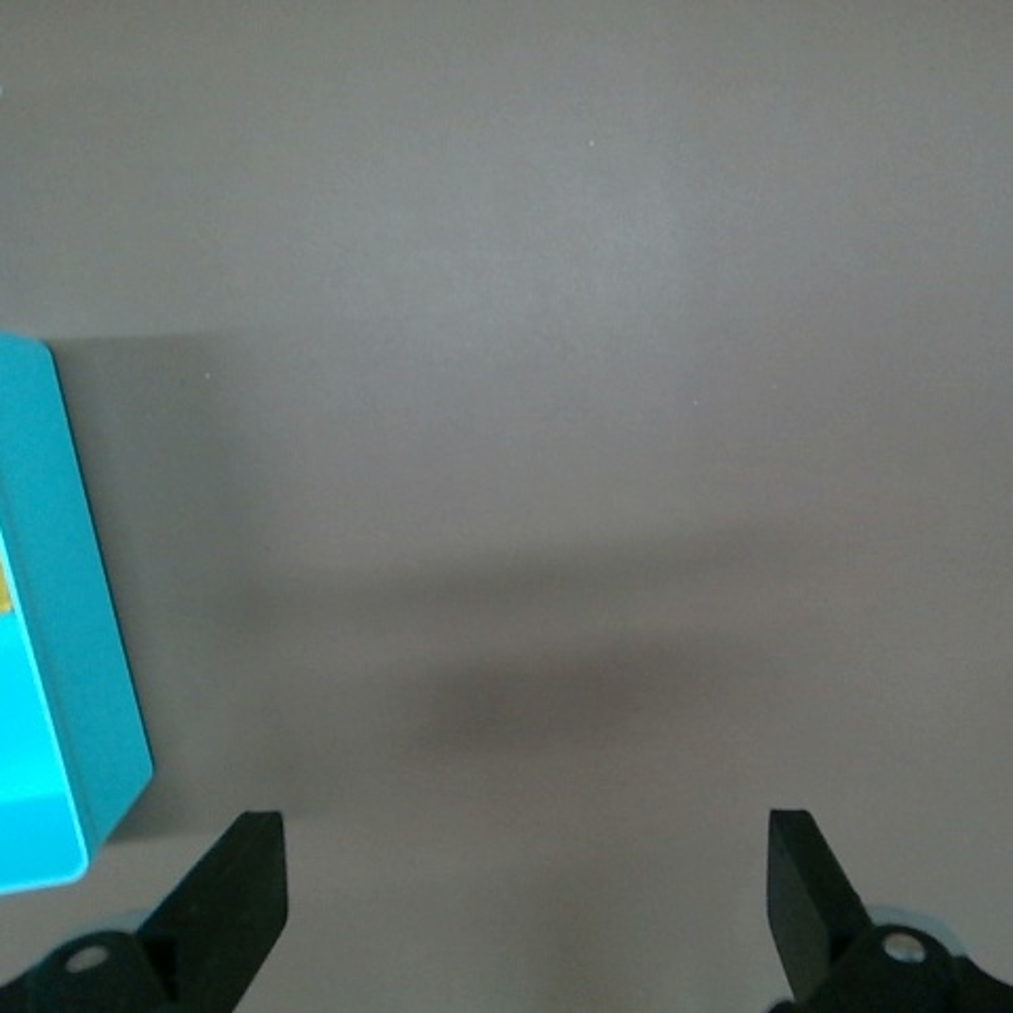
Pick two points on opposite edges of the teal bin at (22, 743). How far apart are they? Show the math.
Real span ≈ 32.4 cm
Opposite edges: (25, 340), (25, 889)
Span in pixels = 889 − 340 = 549 px
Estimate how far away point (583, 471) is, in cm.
54.4
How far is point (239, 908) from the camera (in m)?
0.130
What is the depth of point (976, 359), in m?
0.542
